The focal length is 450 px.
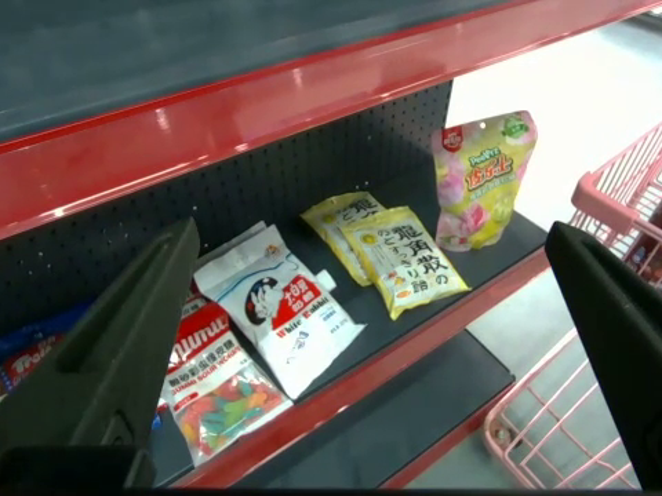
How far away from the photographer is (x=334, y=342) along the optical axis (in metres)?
0.574

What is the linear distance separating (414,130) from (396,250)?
0.254 metres

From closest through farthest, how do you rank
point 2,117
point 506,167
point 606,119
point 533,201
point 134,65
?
point 2,117, point 134,65, point 506,167, point 533,201, point 606,119

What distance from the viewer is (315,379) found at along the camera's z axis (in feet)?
1.815

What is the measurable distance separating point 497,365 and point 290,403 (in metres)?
0.567

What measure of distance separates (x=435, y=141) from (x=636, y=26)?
10.257 ft

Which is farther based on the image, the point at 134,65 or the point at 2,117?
the point at 134,65

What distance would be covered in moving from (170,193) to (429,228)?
1.281 feet

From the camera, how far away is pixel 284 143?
66.8 centimetres

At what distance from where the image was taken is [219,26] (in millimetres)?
302

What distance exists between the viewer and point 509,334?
1.140 m

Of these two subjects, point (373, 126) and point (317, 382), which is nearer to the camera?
point (317, 382)

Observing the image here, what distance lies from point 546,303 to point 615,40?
7.645 feet

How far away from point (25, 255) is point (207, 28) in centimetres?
41.4

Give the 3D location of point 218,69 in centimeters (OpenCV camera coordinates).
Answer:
(-6.1, -9.7, 24.9)

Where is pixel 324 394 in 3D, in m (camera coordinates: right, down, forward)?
(-0.007, 0.183, 0.554)

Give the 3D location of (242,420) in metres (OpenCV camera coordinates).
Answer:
(-0.101, 0.197, 0.509)

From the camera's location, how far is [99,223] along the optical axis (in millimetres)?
582

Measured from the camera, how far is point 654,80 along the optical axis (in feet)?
7.808

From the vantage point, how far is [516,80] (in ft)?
7.811

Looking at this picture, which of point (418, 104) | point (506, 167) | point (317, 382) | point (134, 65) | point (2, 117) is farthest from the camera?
point (418, 104)

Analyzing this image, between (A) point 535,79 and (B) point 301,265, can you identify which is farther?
(A) point 535,79

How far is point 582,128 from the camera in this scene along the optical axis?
2.065 m
